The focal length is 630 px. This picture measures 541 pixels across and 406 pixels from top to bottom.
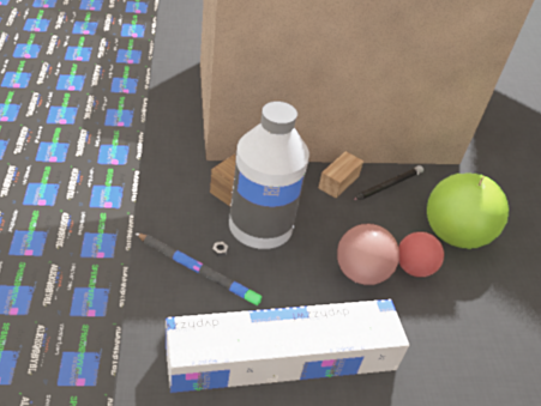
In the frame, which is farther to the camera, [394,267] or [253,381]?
[394,267]

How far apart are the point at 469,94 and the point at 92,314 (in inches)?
40.49

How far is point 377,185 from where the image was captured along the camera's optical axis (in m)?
0.70

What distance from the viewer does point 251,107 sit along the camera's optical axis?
2.176 ft

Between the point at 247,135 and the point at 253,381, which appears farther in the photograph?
the point at 247,135

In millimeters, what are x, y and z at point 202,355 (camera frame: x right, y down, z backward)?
(-53, 119, -488)

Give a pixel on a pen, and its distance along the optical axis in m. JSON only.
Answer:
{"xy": [389, 182], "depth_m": 0.708}

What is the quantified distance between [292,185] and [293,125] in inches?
2.24

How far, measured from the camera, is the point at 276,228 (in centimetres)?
60.8

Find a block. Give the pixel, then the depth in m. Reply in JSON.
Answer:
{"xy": [341, 174], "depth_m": 0.684}

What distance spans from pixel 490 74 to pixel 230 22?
27.8cm

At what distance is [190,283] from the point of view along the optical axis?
58.5 centimetres

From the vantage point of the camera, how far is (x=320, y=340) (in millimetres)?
512

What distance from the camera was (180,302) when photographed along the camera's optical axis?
1.864ft

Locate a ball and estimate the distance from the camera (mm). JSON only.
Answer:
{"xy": [420, 254], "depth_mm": 597}

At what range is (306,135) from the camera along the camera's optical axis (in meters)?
0.70

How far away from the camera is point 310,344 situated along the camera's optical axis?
50.8cm

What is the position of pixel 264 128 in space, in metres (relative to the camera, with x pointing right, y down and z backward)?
(-0.005, -0.065, -0.550)

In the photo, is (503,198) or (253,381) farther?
(503,198)

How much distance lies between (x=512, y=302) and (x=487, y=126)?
11.09 inches
